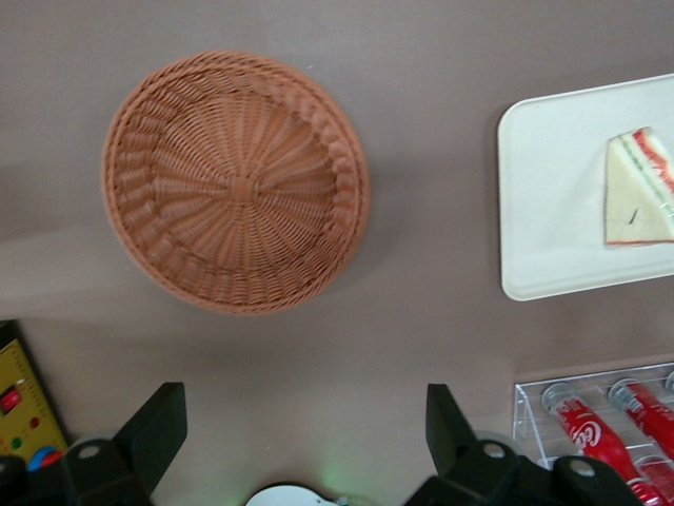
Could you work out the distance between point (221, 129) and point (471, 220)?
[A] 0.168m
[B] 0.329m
B
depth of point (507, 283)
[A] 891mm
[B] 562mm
B
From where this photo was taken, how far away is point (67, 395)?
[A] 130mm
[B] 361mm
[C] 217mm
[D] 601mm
D
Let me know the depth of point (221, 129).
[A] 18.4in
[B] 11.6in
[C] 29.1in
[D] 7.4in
A
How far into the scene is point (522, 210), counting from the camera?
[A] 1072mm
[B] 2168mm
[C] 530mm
C
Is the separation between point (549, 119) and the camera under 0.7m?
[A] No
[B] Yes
B
